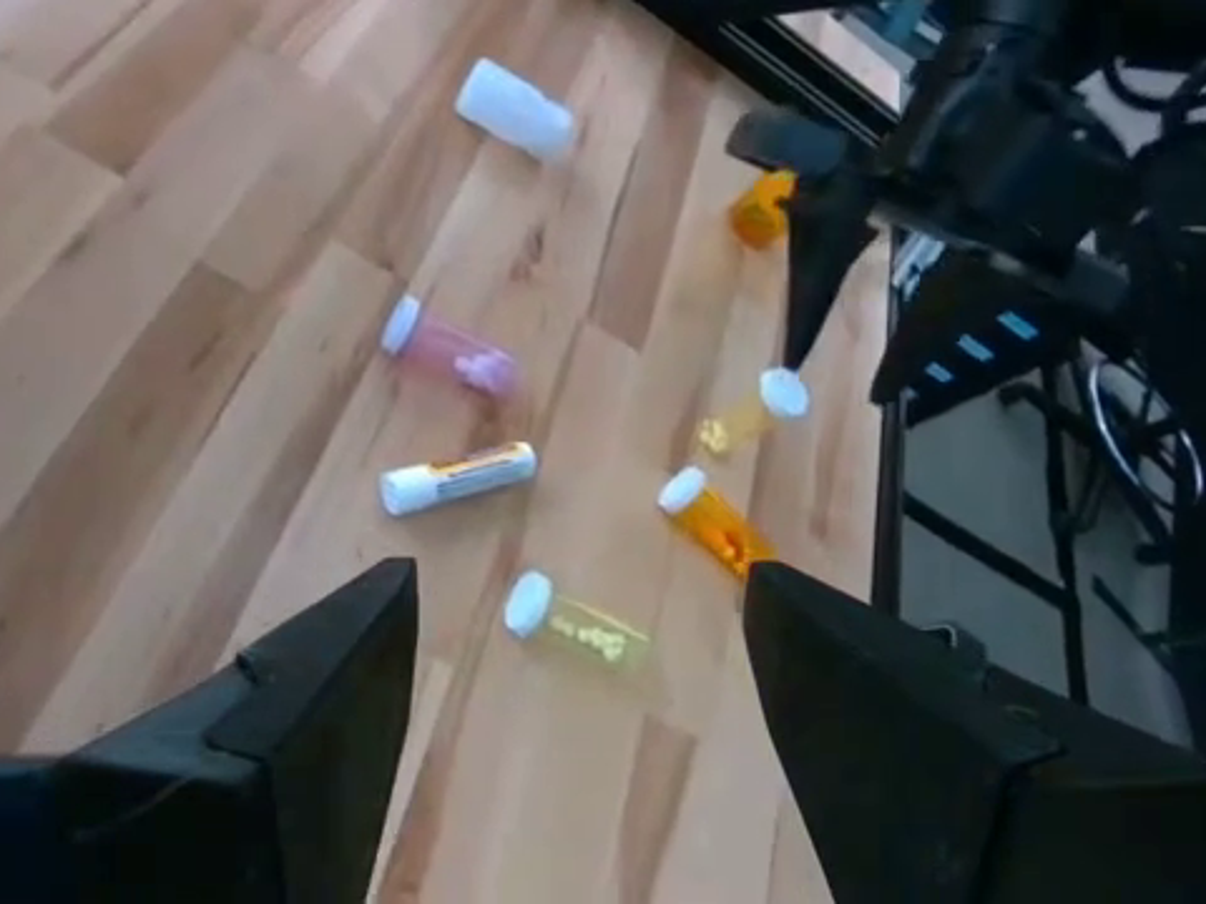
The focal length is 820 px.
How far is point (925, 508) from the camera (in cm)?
187.0
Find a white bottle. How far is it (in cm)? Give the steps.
Pixel: (503, 104)
Edge pixels: (466, 82), (570, 144)
Size in the image = √((570 - 466)² + (144 - 82)²) = 121 px
True size ≈ 6.8 cm
Distance from the camera = focal length · true size / size in the image = 820 · 6.8 / 121 = 46.1 cm
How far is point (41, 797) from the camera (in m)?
0.034
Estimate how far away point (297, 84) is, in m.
0.422
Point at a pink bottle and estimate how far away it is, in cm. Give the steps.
Pixel: (420, 340)
Edge pixels: (390, 319), (509, 391)
Size in the image = √((509 - 390)² + (391 - 319)²) = 139 px
True size ≈ 6.7 cm
Distance from the camera = focal length · true size / size in the image = 820 · 6.7 / 139 = 39.5 cm
